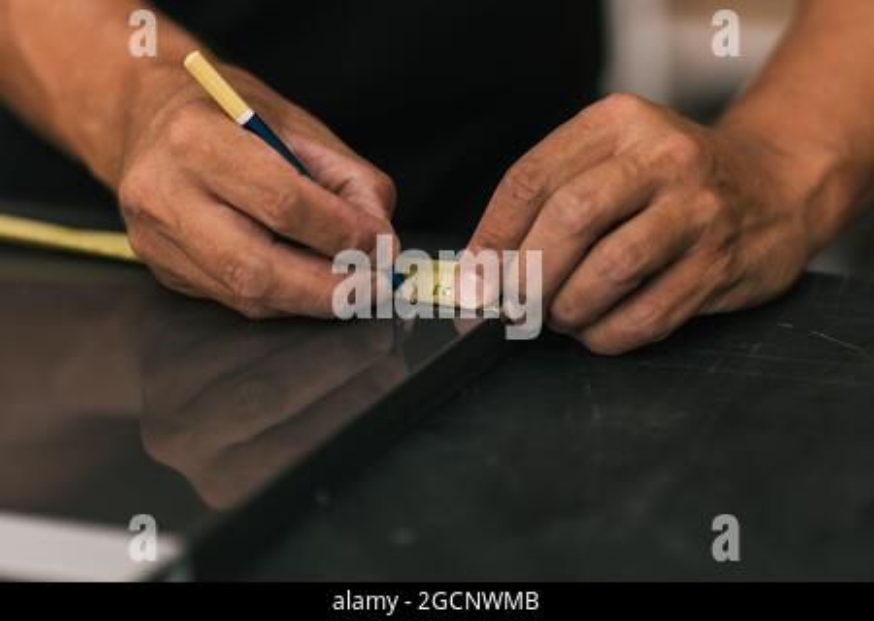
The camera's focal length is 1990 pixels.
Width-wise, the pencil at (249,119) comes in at 0.7 centimetres.
